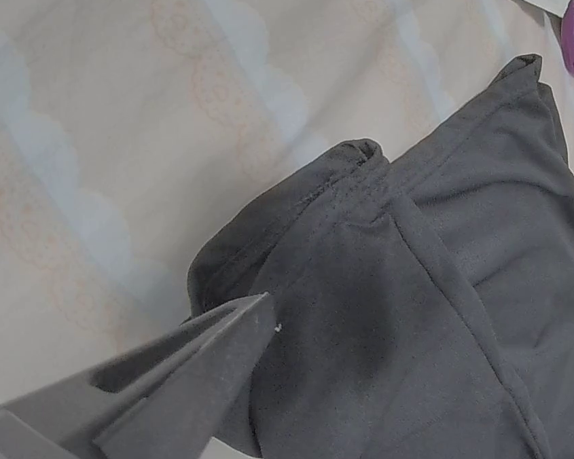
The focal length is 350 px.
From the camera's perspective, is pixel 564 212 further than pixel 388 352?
Yes

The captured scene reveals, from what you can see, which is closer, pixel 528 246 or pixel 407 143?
pixel 407 143

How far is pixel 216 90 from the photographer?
0.409 feet

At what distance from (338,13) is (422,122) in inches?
2.66

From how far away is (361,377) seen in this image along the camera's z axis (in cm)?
16.0

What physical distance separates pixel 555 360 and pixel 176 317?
0.301 meters

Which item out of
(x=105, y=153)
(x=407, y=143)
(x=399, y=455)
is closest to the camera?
(x=105, y=153)

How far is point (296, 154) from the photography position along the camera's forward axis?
14.1 cm

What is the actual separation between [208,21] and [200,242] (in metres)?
0.077

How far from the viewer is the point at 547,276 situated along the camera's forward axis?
21.4cm

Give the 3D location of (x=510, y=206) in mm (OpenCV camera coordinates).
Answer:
(131, -9, 184)

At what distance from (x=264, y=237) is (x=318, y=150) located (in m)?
0.041

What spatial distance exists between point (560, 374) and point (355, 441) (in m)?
0.247

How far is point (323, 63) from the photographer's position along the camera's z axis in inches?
5.35

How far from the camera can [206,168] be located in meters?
0.130

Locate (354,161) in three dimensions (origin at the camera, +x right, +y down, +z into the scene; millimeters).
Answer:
(27, -27, 142)

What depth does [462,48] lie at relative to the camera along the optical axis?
0.528 feet

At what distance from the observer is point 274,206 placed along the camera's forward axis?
136 mm

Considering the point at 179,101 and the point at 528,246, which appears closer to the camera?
the point at 179,101

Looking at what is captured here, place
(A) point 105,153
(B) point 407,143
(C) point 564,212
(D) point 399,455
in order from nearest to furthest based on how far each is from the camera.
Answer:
(A) point 105,153
(B) point 407,143
(D) point 399,455
(C) point 564,212

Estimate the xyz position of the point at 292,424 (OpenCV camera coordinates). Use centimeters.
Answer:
(-0.3, 8.1, 14.9)

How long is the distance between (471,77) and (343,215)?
11.2cm

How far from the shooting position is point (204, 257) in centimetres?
13.2
